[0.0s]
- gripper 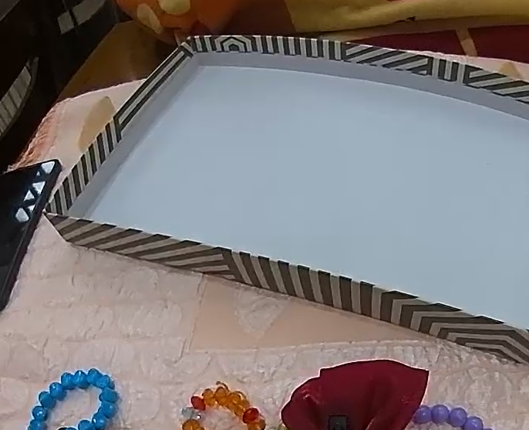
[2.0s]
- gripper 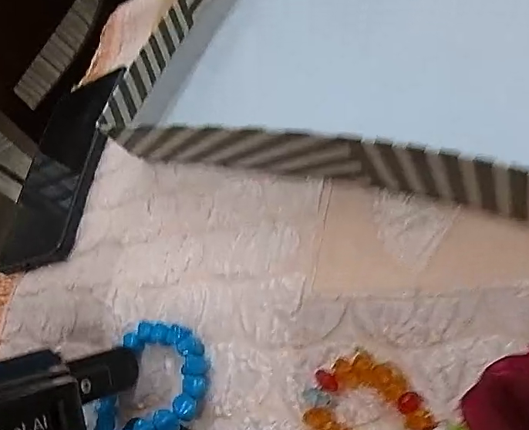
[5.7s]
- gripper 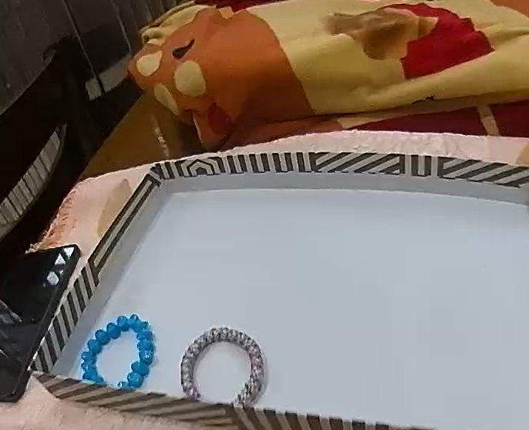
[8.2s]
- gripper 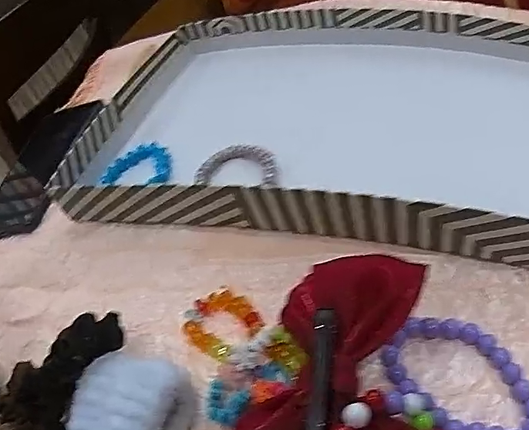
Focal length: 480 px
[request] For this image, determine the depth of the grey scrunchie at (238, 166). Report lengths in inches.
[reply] 12.3
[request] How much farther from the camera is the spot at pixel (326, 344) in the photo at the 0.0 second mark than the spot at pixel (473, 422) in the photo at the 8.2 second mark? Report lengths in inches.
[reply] 3.0
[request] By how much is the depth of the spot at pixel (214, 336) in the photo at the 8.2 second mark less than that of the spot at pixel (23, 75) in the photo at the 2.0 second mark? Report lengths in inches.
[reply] 7.9
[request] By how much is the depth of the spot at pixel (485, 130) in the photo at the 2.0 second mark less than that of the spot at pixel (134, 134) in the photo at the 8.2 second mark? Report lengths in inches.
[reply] 7.8
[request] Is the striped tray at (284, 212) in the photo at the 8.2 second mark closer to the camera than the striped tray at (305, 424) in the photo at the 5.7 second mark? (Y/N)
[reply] N
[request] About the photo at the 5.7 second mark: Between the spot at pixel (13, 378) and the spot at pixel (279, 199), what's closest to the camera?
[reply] spot at pixel (13, 378)
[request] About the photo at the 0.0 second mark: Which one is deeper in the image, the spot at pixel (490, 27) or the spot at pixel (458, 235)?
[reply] spot at pixel (490, 27)
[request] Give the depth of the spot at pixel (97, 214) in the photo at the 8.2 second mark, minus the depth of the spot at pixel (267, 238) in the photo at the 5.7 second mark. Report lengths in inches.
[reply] -2.3
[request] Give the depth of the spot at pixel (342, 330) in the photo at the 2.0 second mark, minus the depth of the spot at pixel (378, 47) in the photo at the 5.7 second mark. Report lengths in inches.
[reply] -9.5
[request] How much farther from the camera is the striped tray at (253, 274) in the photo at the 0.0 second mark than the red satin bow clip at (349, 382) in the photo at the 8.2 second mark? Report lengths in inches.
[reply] 3.7
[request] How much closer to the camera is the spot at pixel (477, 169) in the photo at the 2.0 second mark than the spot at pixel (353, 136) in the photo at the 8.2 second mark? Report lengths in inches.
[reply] 6.7
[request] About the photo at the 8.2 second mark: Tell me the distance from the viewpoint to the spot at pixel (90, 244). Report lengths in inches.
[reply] 12.0
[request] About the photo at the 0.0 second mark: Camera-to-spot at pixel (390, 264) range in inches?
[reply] 10.7
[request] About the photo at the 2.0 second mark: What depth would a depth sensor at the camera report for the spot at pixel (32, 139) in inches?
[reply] 17.6
